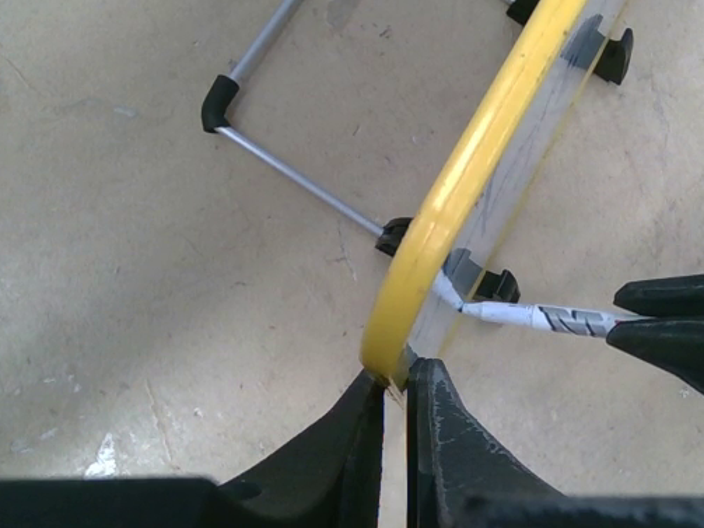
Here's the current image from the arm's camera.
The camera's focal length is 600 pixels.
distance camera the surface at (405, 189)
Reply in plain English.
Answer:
The camera is 30 cm from the surface at (405, 189).
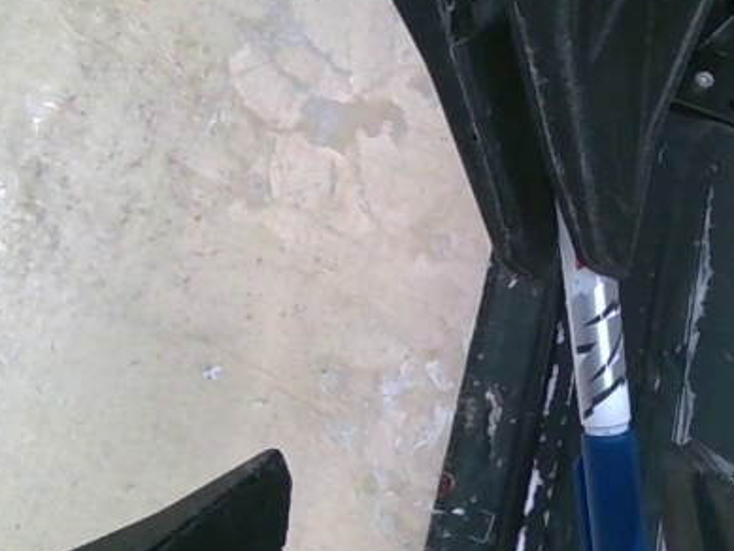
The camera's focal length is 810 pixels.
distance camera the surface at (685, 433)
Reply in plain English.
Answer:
The camera is 33 cm from the surface at (685, 433).
